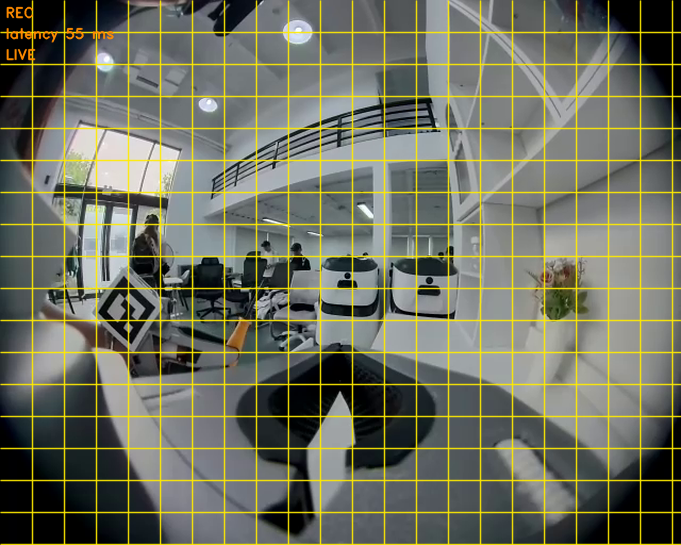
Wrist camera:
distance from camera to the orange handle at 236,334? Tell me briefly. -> Its depth is about 0.7 feet.
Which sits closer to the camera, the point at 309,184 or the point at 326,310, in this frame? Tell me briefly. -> Closer: the point at 326,310
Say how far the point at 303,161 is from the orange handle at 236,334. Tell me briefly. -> Looks like 9.4 feet.
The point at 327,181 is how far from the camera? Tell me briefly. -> Approximately 8.0 feet.
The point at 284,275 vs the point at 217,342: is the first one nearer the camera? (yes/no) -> No.
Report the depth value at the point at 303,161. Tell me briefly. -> It's about 7.7 feet away.
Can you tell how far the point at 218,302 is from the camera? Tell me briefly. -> It's about 8.3 feet away.
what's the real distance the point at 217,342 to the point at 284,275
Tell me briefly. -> Best guess: 6.7 feet.
